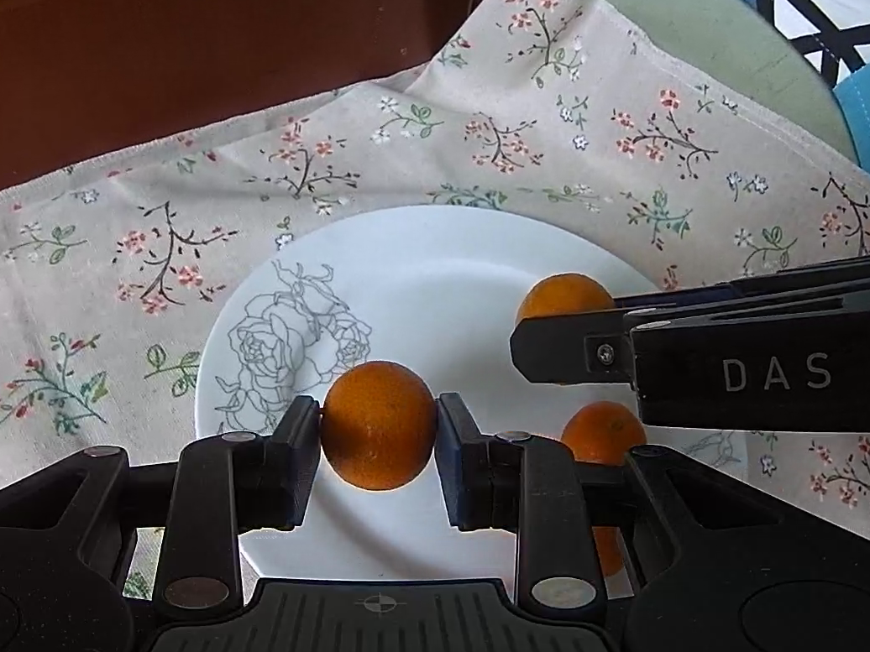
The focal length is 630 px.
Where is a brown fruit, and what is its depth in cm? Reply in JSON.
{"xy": [564, 294], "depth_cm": 18.3}
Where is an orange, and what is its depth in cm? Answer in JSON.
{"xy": [378, 423], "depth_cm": 13.9}
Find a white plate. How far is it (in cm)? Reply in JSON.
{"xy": [420, 287], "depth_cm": 26.2}
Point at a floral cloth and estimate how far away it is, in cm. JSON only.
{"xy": [42, 321], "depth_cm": 22.5}
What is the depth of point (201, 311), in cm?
24.4
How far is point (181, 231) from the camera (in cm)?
26.3
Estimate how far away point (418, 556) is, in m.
0.177
